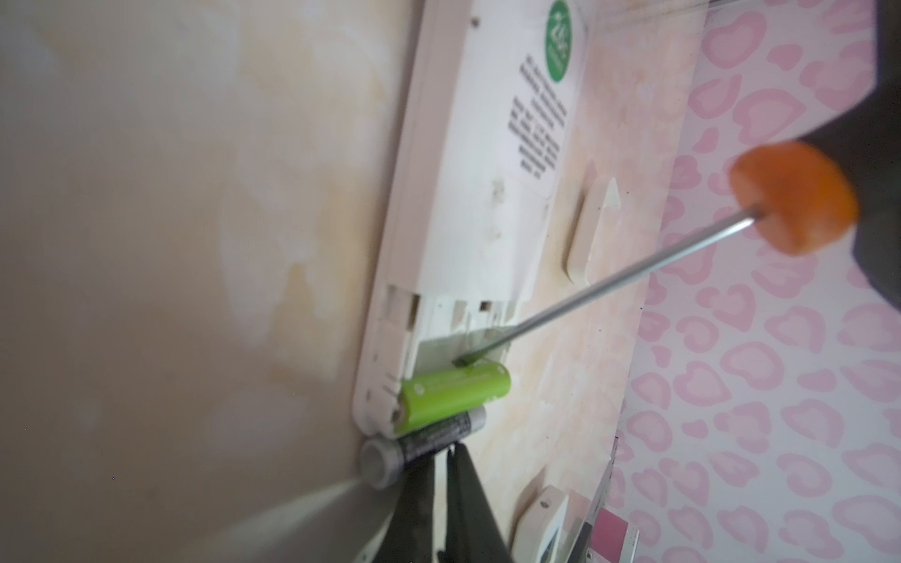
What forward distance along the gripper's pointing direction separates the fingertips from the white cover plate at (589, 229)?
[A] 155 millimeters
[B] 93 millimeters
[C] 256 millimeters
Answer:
[B]
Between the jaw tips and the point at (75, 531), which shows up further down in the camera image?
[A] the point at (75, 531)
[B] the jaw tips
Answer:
[A]
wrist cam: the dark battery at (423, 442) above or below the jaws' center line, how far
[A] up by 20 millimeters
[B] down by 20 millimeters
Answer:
[A]
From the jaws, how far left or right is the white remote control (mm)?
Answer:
right by 7 millimeters
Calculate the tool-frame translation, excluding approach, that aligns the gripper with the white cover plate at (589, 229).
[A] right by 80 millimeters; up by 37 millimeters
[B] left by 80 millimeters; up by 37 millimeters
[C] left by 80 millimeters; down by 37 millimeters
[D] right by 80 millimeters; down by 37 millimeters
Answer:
[A]
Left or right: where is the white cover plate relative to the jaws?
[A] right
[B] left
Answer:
[A]
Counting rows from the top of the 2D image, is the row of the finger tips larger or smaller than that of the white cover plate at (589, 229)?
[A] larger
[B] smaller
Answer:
[A]
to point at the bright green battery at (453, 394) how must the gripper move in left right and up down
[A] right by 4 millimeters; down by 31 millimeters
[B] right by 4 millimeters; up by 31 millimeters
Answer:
[B]
